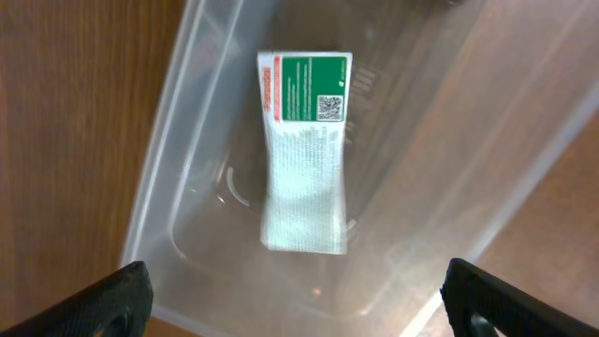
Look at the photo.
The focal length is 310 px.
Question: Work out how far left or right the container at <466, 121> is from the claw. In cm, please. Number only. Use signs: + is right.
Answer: 10.9

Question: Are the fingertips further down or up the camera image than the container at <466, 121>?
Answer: down

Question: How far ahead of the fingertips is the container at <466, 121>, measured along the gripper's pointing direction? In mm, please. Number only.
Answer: 121

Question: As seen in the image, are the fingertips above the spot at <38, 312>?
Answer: yes

